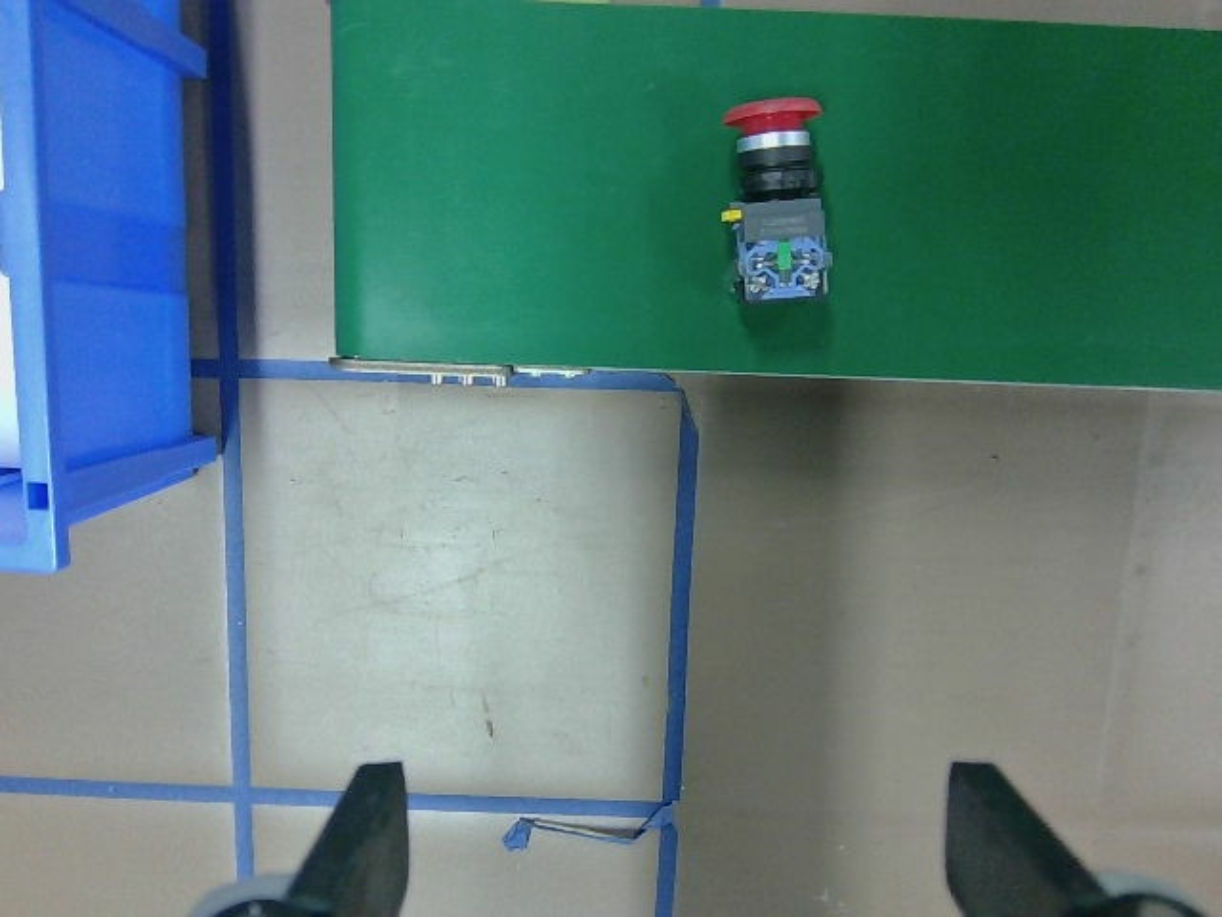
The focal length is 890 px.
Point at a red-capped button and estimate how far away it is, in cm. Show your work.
Position in the image: (760, 115)
Edges: (724, 121), (821, 109)
Size in pixels = √((821 - 724)² + (121 - 109)²) = 98 px
True size ≈ 3.9 cm
Depth = focal length × true size / size in pixels = 890 × 3.9 / 98 = 35.4 cm
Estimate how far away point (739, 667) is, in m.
0.483
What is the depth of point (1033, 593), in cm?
47.5
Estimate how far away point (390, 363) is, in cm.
38.7
